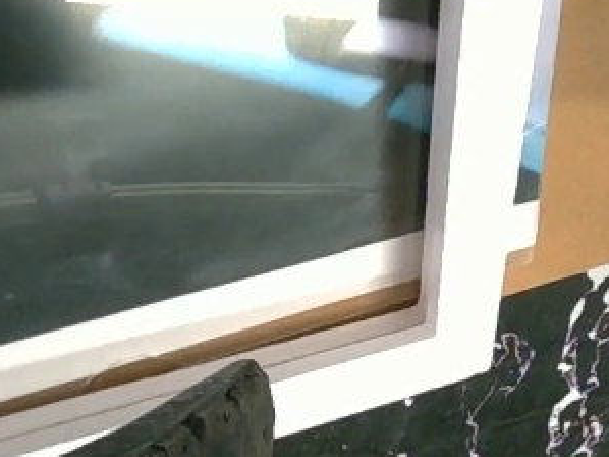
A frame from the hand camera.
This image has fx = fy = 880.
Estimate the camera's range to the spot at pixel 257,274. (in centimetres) 24
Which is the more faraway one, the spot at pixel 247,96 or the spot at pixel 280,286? spot at pixel 280,286
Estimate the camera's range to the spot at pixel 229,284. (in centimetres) 24
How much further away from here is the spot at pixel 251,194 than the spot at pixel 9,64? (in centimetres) 4
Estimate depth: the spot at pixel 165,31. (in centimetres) 20
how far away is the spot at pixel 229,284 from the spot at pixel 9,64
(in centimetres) 8
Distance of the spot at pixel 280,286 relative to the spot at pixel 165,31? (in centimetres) 8
